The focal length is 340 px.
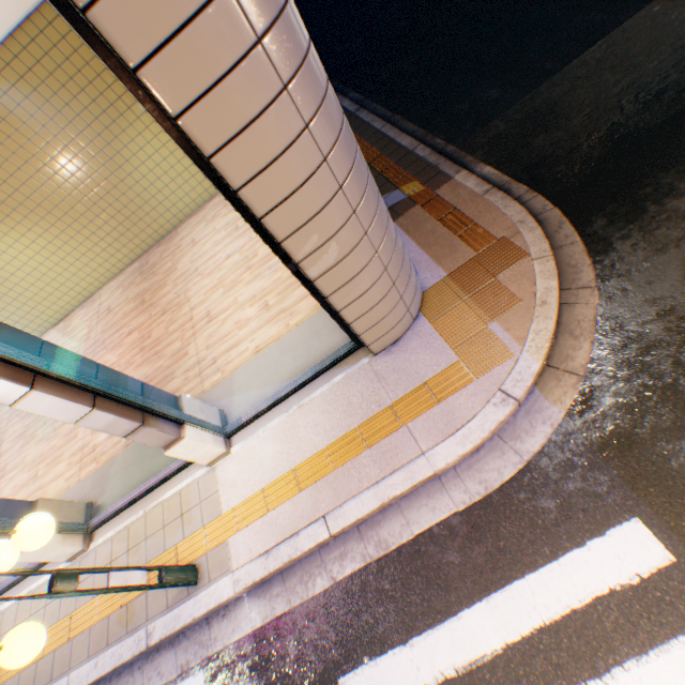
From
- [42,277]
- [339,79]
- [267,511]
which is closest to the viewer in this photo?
[267,511]

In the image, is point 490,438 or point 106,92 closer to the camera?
point 490,438

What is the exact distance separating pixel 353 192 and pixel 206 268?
591 cm

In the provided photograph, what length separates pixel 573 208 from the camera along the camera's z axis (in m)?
4.64

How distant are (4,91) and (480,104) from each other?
9.35 metres

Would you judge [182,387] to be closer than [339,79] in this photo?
Yes

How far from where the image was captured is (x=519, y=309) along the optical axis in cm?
408

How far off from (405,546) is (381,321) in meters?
2.50

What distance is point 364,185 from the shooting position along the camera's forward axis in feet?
10.6

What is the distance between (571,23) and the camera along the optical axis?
6.52m

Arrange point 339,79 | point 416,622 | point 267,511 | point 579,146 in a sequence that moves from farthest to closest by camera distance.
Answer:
1. point 339,79
2. point 579,146
3. point 267,511
4. point 416,622

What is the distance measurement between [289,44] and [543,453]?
13.4 feet

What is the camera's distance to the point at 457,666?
3018 millimetres

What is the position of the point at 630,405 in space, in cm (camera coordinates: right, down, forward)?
(281, 61, 334)

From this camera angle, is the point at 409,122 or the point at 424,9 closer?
the point at 409,122

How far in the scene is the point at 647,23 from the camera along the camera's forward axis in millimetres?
5637

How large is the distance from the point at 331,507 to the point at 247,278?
4.77m

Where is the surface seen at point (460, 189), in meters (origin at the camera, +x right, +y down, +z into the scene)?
(1.88, -2.43, 5.45)

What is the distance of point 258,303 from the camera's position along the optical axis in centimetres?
645

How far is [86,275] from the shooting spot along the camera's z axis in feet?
31.9

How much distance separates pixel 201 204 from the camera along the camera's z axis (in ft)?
31.5

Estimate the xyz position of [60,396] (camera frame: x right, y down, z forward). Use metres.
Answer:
(-2.72, 0.52, 3.30)

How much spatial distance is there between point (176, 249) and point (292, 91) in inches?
315
